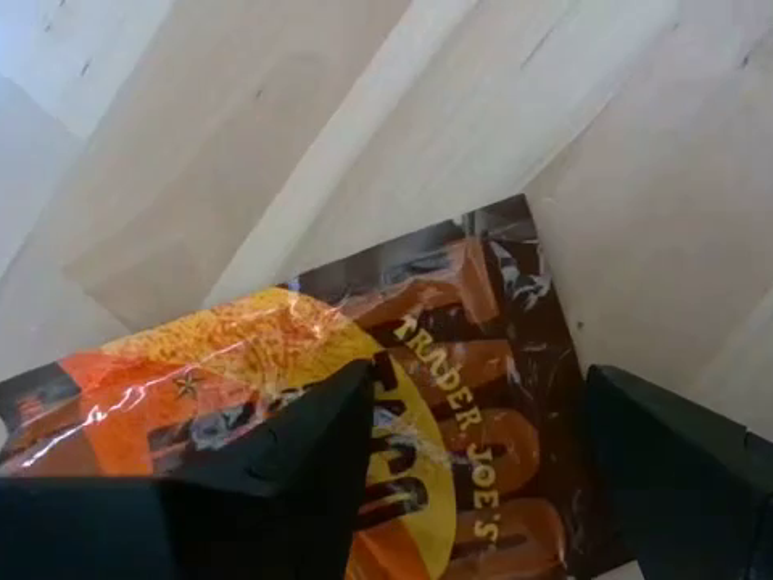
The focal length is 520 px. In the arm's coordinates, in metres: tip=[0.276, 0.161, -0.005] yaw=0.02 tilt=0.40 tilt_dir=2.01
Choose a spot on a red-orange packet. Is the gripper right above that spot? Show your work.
Red-orange packet: pixel (434, 401)
Going straight down, the gripper lands at: (470, 386)
Error right in the picture ≈ -0.007 m
Error up in the picture ≈ -0.003 m
Picture right, in the arm's axes = (cos(yaw), sin(yaw)) = (cos(0.02), sin(0.02)) = (1.000, 0.020)
Picture up, in the arm's axes = (-sin(yaw), cos(yaw)) = (-0.020, 1.000)
Move = error right * picture right + error up * picture up = -0.007 * (1.000, 0.020) + (-0.003) * (-0.020, 1.000) = (-0.007, -0.003) m
New position = tip + move = (0.276, 0.161) + (-0.007, -0.003) = (0.269, 0.158) m
Distance to move = sqrt((-0.007)^2 + (-0.003)^2) = 0.008 m
Lined up (within 0.02 m)? 0.008 < 0.02, so yes
